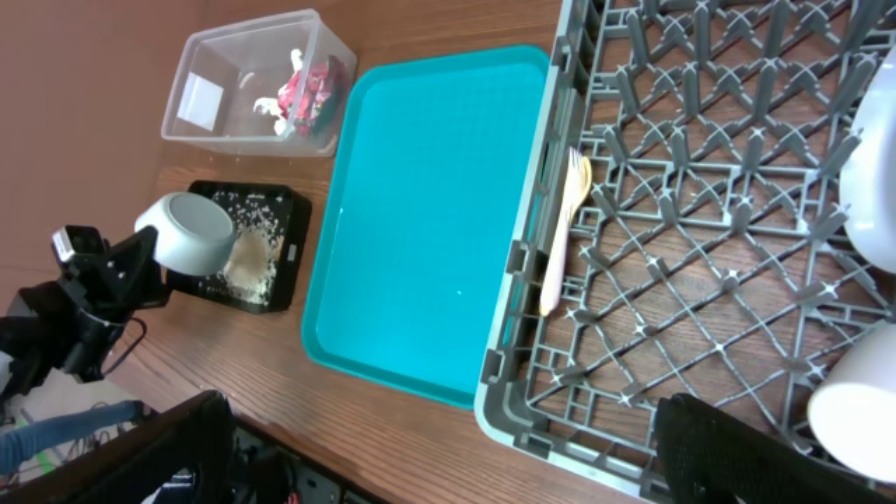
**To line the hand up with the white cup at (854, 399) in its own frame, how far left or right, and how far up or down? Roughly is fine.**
23 cm right and 11 cm down

